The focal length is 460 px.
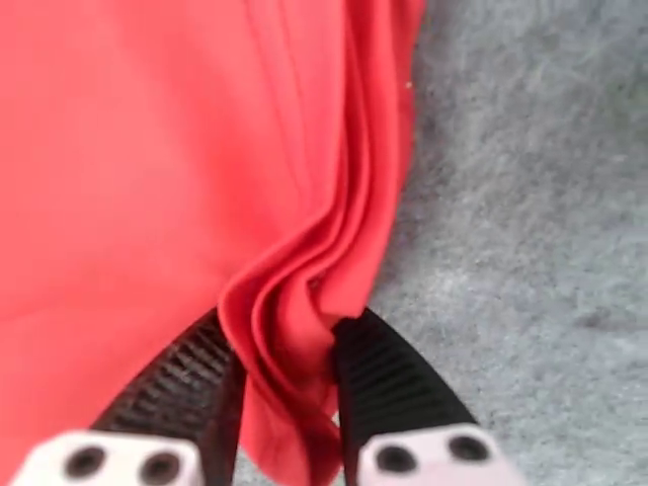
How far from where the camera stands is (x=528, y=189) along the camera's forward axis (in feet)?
0.346

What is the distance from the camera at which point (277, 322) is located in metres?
0.115

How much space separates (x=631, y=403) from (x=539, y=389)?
32mm

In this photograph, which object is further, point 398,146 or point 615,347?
point 615,347

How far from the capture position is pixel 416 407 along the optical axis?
0.284ft

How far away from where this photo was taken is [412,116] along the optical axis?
9.6 centimetres

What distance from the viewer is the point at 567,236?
11.2 cm

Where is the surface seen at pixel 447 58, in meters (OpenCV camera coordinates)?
(0.025, -0.035, 0.091)

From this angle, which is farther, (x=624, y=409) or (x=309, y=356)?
(x=624, y=409)

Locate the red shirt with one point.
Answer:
(123,152)

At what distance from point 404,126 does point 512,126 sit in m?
0.024

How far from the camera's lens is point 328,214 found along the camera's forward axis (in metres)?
0.102

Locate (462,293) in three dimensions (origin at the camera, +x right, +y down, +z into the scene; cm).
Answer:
(3.8, 1.4, 12.1)

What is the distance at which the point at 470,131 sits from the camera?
0.322 ft

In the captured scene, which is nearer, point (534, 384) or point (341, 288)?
point (341, 288)

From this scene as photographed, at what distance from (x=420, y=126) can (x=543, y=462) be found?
133mm

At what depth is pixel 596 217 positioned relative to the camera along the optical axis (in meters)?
0.109

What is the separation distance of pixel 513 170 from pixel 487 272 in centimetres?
2.8
